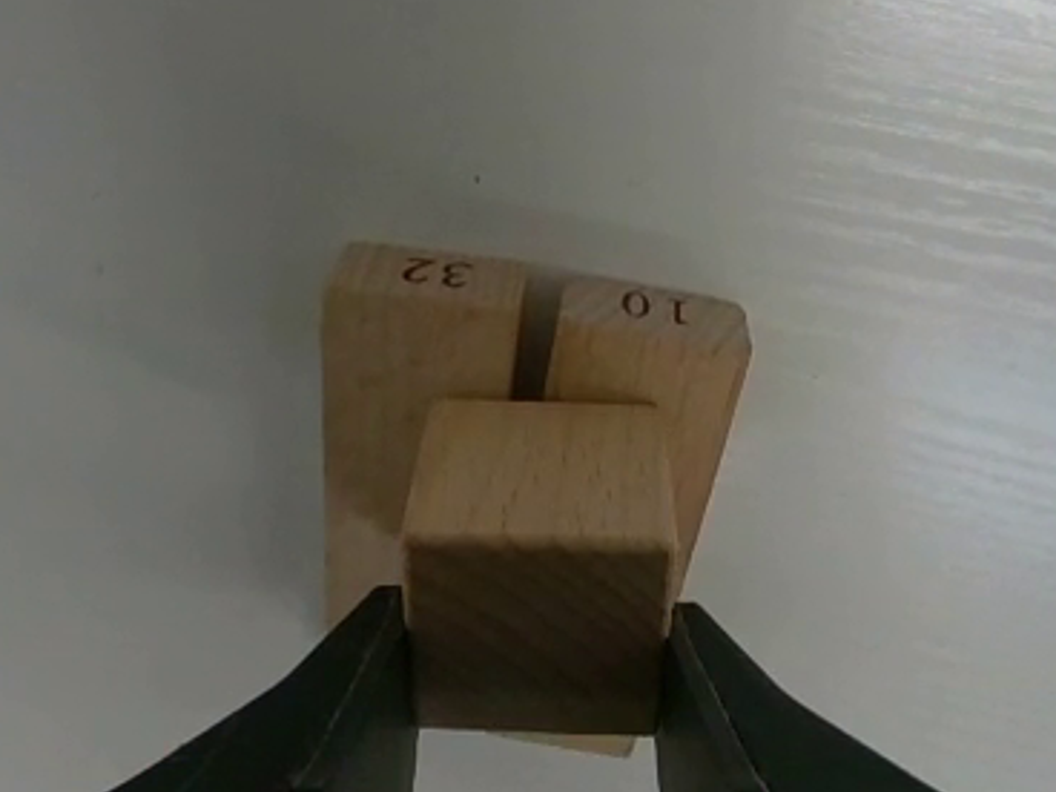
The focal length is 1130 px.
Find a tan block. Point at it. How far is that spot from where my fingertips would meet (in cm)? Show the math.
Where the fingertips would meet: at (530, 614), depth ≈ 14.9 cm
Tan block: at (540, 535), depth ≈ 11.9 cm
Ahead = object depth - fingertip depth = 11.9 - 14.9 = -3.0 cm
Right of the fingertips ≈ 0.2 cm
Down from the fingertips ≈ -1.3 cm
Total distance = sqrt(ahead^2 + right^2 + down^2) = sqrt((-3.0)^2 + 0.2^2 + (-1.3)^2) = 3.3 cm
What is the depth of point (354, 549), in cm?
16.1
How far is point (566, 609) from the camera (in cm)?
12.3
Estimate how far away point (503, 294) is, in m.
0.142
